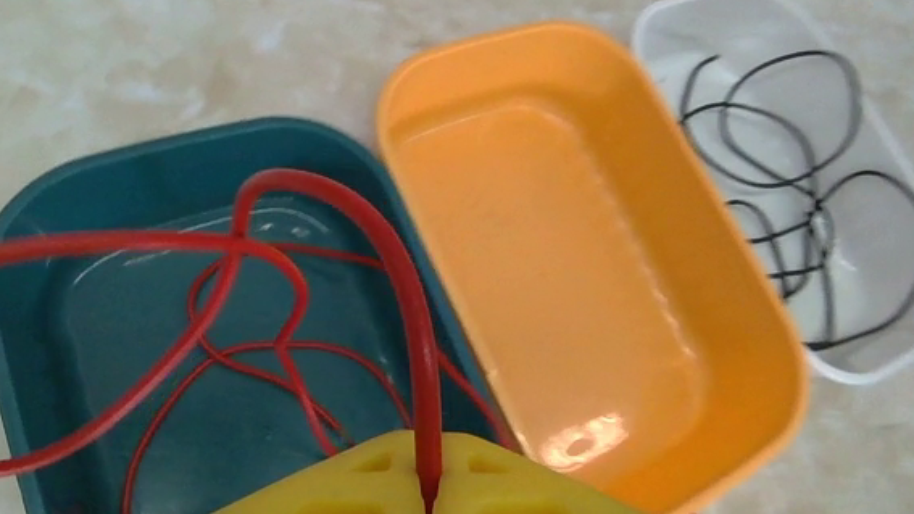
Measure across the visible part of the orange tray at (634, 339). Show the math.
Actual span ≈ 24.2 cm
Opposite edges: (464, 43), (718, 493)
Span in pixels = √((718 − 464)² + (493 − 43)²) = 517 px
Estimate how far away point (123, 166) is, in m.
0.25
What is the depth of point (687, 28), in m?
0.42
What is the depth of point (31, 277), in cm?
25.4
